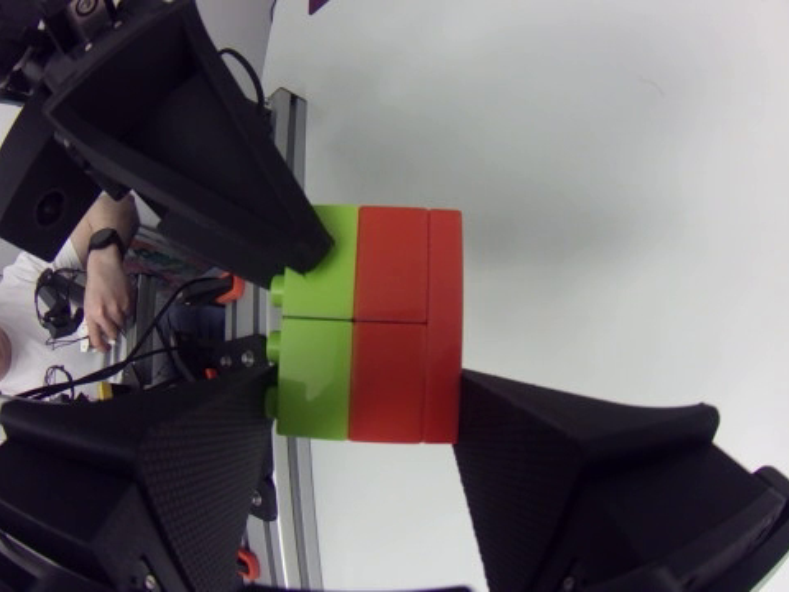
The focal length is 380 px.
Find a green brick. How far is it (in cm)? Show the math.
Position in the image: (308, 351)
Opposite edges: (278, 379), (349, 379)
Size in the image = 349 - 278 = 71 px
Physical size ≈ 2.1 cm
Depth = focal length · physical size / size in the image = 380 · 2.1 / 71 = 11.2 cm
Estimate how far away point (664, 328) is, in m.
0.141
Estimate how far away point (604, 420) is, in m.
0.058
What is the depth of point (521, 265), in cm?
20.4
